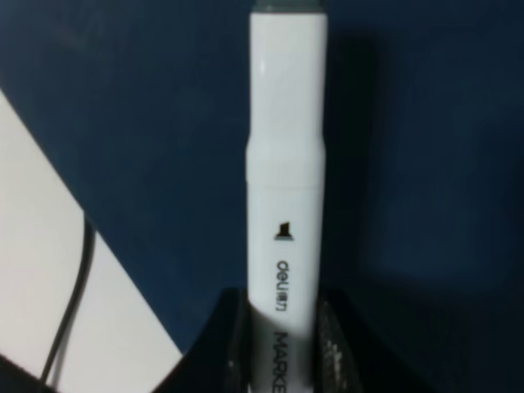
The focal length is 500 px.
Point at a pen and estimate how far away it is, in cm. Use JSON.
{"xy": [287, 189], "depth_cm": 9.3}
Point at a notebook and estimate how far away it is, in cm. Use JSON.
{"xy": [426, 164], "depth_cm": 13.1}
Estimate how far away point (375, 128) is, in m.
0.129
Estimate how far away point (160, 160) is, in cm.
13.7
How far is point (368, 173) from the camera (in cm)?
13.2
